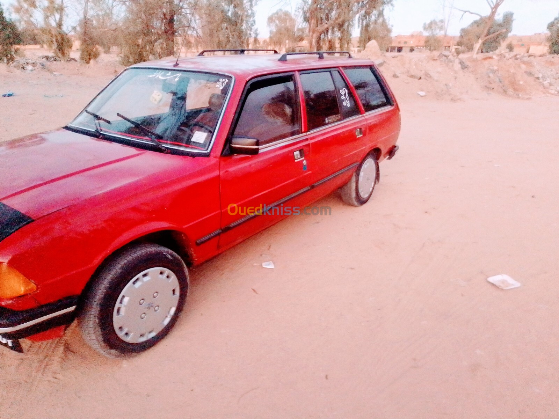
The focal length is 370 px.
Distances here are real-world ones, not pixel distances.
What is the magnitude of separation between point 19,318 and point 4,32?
26.2 m

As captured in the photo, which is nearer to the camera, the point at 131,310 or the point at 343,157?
the point at 131,310

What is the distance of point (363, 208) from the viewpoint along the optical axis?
475 cm

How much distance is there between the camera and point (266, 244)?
381 cm

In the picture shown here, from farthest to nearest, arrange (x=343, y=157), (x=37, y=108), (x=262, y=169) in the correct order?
(x=37, y=108), (x=343, y=157), (x=262, y=169)

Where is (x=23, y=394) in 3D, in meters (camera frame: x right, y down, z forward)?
(-1.44, 1.04, 2.10)

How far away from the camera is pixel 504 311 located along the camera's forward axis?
2.92 m

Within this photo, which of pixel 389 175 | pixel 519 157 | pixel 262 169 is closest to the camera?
pixel 262 169

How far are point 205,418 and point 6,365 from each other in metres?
1.30

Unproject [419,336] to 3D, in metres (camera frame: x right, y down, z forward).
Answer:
(0.99, 0.90, 2.65)

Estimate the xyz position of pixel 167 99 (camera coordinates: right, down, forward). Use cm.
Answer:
(-89, -87, 295)

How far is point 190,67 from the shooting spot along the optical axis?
9.87ft

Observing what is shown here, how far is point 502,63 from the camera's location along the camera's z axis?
68.1ft

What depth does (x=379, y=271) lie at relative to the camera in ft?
11.2

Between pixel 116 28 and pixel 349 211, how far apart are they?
68.6 ft

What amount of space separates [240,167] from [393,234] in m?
2.16

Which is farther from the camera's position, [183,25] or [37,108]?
[183,25]

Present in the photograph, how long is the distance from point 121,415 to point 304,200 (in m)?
2.26

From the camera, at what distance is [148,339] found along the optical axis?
7.89ft

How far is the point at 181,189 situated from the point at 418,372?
1889 millimetres

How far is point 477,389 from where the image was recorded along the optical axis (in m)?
2.26

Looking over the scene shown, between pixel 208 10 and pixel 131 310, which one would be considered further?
pixel 208 10

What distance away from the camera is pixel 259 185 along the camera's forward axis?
9.59 feet
